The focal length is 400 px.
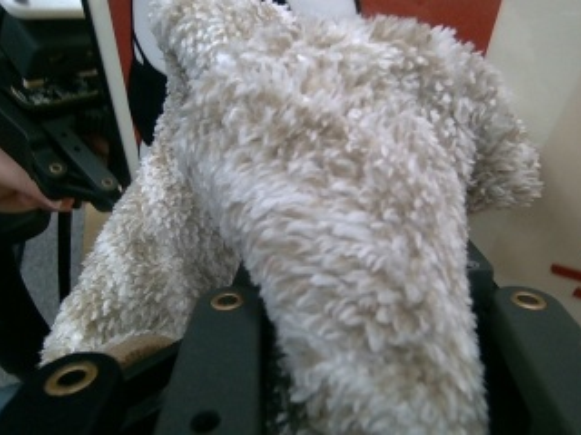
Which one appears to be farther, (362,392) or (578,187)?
(578,187)

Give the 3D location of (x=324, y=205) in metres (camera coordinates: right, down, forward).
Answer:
(0.006, -0.002, 0.072)

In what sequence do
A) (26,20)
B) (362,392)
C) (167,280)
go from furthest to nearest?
(26,20), (167,280), (362,392)

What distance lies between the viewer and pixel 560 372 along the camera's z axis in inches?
2.12

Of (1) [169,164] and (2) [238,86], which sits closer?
(2) [238,86]

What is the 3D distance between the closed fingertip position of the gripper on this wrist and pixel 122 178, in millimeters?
146

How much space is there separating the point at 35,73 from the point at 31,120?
0.89 inches

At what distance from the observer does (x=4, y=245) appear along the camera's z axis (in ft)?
1.179

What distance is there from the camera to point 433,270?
6.7cm

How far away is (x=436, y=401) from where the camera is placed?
5.9 cm

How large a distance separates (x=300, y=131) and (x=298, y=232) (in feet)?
0.070

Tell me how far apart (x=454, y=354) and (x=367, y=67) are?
0.197 feet

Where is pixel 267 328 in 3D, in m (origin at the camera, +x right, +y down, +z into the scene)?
(-0.004, 0.020, 0.073)

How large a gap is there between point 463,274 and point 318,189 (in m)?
0.031

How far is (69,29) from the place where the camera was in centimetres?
19.6

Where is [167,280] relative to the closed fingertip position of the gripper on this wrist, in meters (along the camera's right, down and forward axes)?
(-0.052, 0.011, 0.002)

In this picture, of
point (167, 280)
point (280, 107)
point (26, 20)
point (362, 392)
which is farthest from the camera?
point (26, 20)

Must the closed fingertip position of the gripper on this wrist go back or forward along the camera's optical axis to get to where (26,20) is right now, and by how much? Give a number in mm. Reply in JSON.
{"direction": "forward", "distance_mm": 71}

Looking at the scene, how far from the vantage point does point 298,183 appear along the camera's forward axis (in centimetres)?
7.5

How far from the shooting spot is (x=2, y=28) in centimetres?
18.4

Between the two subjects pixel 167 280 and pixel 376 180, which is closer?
pixel 376 180

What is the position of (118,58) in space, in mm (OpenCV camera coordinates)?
(-70, -66, 169)

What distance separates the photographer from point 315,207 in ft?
0.235

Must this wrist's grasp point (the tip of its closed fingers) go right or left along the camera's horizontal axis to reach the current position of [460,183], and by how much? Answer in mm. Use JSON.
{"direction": "right", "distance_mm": 18}

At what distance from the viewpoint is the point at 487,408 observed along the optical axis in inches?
2.48
